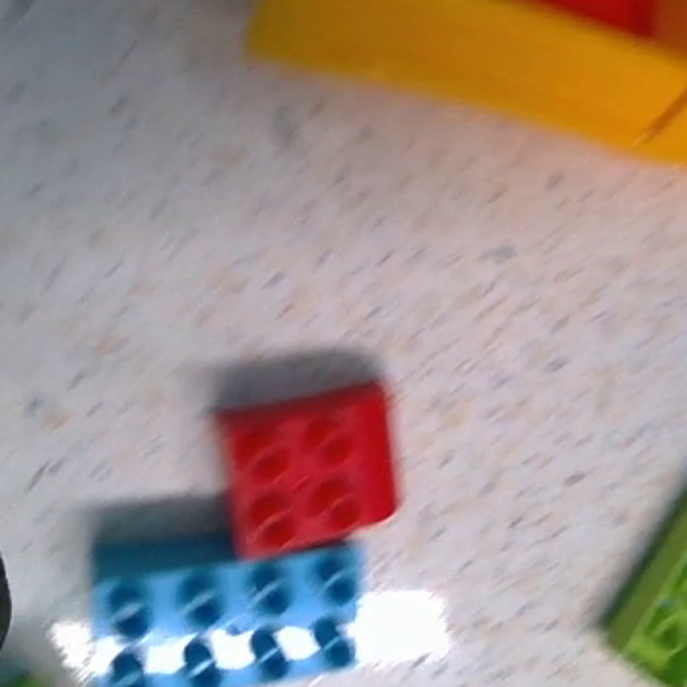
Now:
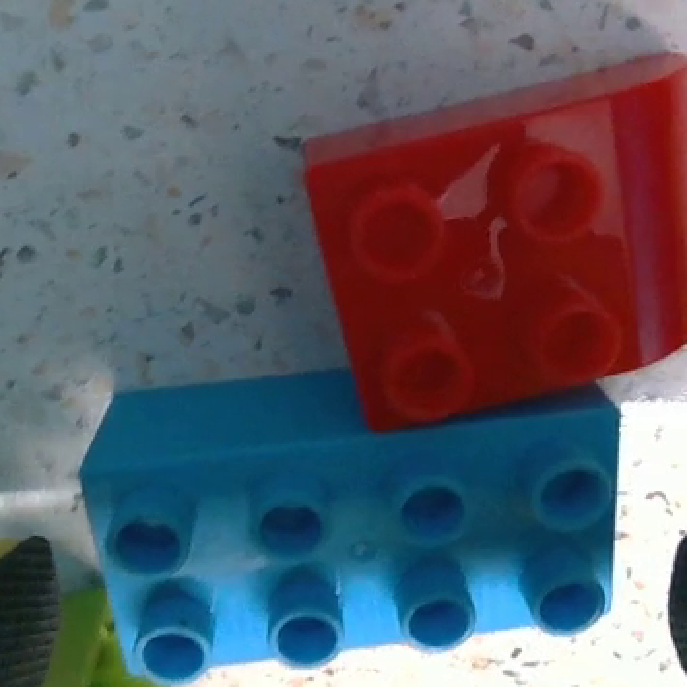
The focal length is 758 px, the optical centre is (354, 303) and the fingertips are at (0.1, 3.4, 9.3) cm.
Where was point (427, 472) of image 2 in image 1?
[272, 580]
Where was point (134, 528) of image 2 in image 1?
[118, 617]
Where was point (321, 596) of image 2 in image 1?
[210, 658]
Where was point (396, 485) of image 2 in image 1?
[257, 587]
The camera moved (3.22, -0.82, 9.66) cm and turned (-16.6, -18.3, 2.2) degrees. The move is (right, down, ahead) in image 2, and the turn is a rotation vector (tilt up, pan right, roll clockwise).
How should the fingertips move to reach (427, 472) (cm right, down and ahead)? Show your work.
In image 1: (272, 580)
Lens distortion: small
Corrected for the turn = (272, 580) rotated by (16.6, 18.3, -2.2) degrees = (522, 348)
Disparity in y = 348 - 472 = -124 px
Pixels from centre = 348 - 303 = 45 px
Depth = (focal length × move down - pixels from centre × move ahead) / disparity = (758 × (-0.82) - 45 × 9.66) / (-124) = (-621.56 - 434.7) / (-124) = -1056.26 / (-124) = 8.5 cm
Right of the camera = (x - centre x) × depth / focal length = (427 - 354) × 8.5 / 758 = 0.8 cm
Down from the camera = (y - centre y) × depth / focal length = (472 - 303) × 8.5 / 758 = 1.9 cm
From the fingertips = (right, down, depth) - fingertips = (0.8, 1.9, 8.5) - (0.1, 3.4, 9.3) = (0.7, -1.5, -0.8) cm
Between the fingers? maybe
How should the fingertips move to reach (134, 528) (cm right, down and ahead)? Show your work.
In image 1: (118, 617)
Lens distortion: small
Corrected for the turn = (118, 617) rotated by (16.6, 18.3, -2.2) degrees = (383, 376)
Disparity in x = 383 - 134 = 249 px
Pixels from centre = 383 - 354 = 29 px
Depth = (focal length × move right - pixels from centre × move ahead) / disparity = (758 × 3.22 - 29 × 9.66) / 249 = (2440.76 - 280.14) / 249 = 2160.62 / 249 = 8.7 cm
Right of the camera = (x - centre x) × depth / focal length = (134 - 354) × 8.7 / 758 = -2.5 cm
Down from the camera = (y - centre y) × depth / focal length = (528 - 303) × 8.7 / 758 = 2.6 cm
From the fingertips = (right, down, depth) - fingertips = (-2.5, 2.6, 8.7) - (0.1, 3.4, 9.3) = (-2.6, -0.8, -0.6) cm
Between the fingers? maybe
